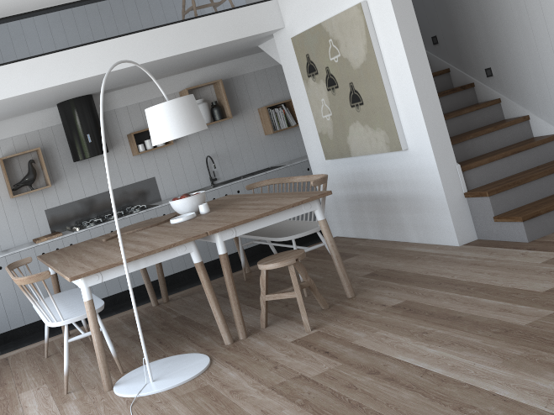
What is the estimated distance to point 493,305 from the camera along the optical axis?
4340mm

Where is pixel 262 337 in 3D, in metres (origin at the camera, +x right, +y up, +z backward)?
(-0.09, -0.83, -4.87)

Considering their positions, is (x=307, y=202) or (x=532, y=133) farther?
(x=532, y=133)

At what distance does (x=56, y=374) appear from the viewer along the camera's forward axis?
526 cm

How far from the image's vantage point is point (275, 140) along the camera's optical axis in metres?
9.29

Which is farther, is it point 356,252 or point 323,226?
point 356,252

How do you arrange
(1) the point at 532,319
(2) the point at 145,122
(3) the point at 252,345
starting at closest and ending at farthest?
(1) the point at 532,319, (3) the point at 252,345, (2) the point at 145,122

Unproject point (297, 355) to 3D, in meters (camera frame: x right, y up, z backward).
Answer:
(0.11, -0.84, -4.34)

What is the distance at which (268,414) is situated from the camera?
142 inches

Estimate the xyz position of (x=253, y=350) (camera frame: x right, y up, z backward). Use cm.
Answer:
(-15, -88, -463)

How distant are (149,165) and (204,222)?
3.47 metres

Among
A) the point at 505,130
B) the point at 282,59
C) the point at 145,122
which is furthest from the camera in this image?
the point at 145,122

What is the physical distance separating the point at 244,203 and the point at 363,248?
1400 millimetres

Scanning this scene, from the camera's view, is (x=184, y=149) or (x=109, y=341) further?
(x=184, y=149)

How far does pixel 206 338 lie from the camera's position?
5168mm

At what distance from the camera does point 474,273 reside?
5064 millimetres

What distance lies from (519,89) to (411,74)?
1307 millimetres

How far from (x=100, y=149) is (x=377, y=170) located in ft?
10.4

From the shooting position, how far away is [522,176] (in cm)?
590

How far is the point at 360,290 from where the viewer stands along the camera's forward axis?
539 cm

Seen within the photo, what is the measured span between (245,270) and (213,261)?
1.73 meters

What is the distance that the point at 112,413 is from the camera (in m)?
4.15

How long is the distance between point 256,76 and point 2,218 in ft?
11.5
